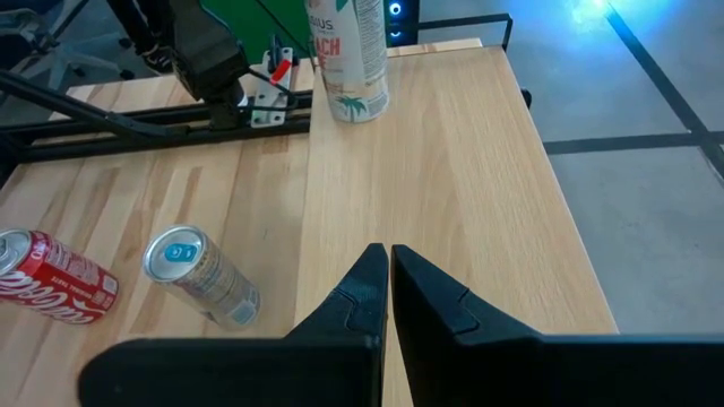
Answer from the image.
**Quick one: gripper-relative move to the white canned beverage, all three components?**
left: 0.017 meters, then up: 0.059 meters, then forward: 0.215 meters

